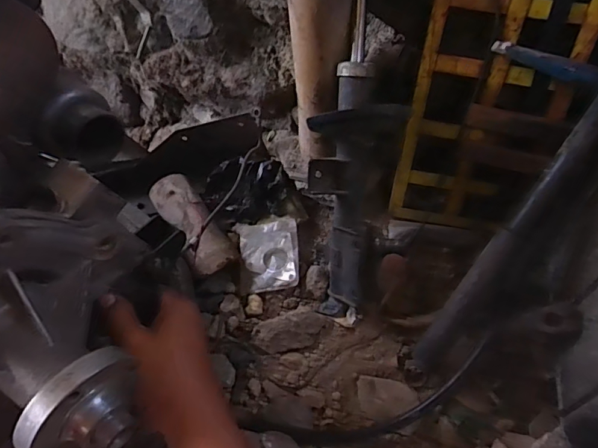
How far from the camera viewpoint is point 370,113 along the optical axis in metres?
0.611

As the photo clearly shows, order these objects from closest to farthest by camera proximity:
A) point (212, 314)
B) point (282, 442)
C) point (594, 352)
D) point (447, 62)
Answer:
1. point (594, 352)
2. point (282, 442)
3. point (447, 62)
4. point (212, 314)

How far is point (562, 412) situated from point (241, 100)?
2.519ft

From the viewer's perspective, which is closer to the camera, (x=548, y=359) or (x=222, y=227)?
(x=548, y=359)

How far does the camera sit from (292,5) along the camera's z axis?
625mm

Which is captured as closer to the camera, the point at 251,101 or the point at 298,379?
the point at 298,379

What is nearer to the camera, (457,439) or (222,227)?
(457,439)

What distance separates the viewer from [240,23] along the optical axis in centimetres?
83.3

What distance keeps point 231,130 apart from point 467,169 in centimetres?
44.3

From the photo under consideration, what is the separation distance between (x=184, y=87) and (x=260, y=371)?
1.946ft

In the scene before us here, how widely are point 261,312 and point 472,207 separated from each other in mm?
421

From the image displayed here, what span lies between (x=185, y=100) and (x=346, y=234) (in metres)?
0.517

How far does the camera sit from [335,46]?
0.647 m

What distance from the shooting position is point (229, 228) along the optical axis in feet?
2.874

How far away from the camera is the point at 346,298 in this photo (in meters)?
0.727

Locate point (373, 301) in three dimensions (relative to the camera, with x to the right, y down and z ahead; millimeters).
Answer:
(123, 129, 716)

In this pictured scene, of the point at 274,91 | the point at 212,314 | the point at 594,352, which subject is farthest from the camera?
the point at 274,91

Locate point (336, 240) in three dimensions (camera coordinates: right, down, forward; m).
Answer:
(0.063, 0.027, 0.712)

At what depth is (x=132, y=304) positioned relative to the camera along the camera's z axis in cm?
35.9

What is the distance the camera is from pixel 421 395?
632mm

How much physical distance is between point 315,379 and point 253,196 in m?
0.367

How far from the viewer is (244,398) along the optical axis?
67.7 cm

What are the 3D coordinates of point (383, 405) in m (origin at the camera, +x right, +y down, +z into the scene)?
(0.128, 0.272, 0.643)
